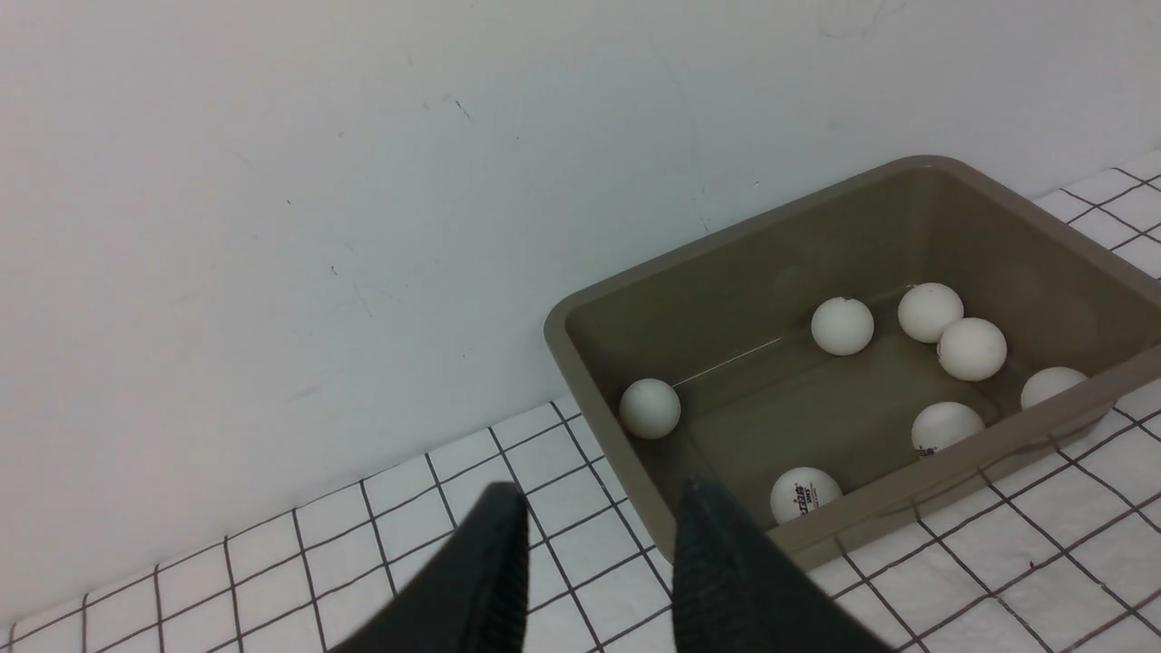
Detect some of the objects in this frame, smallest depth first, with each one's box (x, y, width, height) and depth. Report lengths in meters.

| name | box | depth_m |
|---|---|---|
| white ball | [770, 467, 73, 57] | 0.454 |
| white ball | [912, 402, 73, 55] | 0.475 |
| white ball | [1020, 366, 68, 43] | 0.477 |
| brown plastic bin | [545, 156, 616, 411] | 0.513 |
| white ball | [937, 317, 70, 65] | 0.513 |
| white ball | [620, 378, 61, 61] | 0.526 |
| white ball | [898, 283, 66, 61] | 0.539 |
| white ball | [811, 297, 63, 59] | 0.549 |

